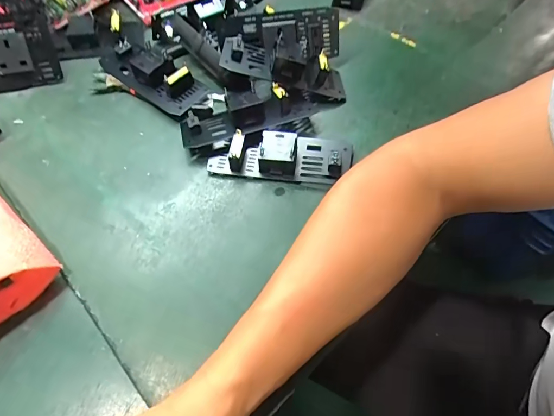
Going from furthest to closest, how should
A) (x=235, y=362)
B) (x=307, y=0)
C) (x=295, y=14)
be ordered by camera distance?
1. (x=307, y=0)
2. (x=295, y=14)
3. (x=235, y=362)

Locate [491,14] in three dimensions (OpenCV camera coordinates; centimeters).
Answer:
(28.6, -25.9, 51.2)

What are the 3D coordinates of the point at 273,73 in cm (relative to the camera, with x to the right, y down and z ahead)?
(-0.4, -14.6, 41.5)

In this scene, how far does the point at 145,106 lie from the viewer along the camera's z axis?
427 mm

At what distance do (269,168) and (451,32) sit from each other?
0.32 m

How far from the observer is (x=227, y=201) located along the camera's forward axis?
366mm

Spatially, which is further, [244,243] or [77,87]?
[77,87]

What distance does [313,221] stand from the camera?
11.15 inches

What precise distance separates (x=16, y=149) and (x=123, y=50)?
16.2 centimetres

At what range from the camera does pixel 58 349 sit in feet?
0.97

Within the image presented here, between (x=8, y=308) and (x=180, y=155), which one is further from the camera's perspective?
(x=180, y=155)

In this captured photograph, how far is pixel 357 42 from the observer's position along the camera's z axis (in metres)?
0.47

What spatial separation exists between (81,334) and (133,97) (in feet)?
0.85

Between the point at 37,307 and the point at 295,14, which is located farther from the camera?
the point at 295,14

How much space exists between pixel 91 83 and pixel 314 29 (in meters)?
0.27

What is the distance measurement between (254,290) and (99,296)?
12.8 centimetres

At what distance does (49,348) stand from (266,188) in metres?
0.22

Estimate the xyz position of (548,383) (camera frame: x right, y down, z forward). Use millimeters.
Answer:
(246, 159, 348)

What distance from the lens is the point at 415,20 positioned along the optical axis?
1.674 feet

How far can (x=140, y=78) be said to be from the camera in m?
0.44

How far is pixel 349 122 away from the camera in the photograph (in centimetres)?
41.8

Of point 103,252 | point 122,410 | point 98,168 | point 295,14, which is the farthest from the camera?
point 295,14

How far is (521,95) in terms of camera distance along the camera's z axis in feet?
0.85
